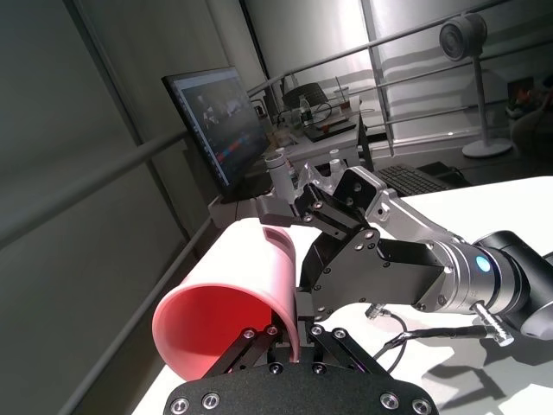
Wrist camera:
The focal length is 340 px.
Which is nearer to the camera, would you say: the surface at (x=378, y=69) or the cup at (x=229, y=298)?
The cup at (x=229, y=298)
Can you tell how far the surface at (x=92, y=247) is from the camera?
About 100 centimetres
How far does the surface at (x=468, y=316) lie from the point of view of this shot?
About 39 centimetres
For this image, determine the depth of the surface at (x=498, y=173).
About 227 centimetres
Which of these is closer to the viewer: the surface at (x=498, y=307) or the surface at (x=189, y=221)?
The surface at (x=498, y=307)
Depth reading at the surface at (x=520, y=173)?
About 216 centimetres
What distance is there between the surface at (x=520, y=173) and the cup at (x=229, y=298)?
About 255 centimetres
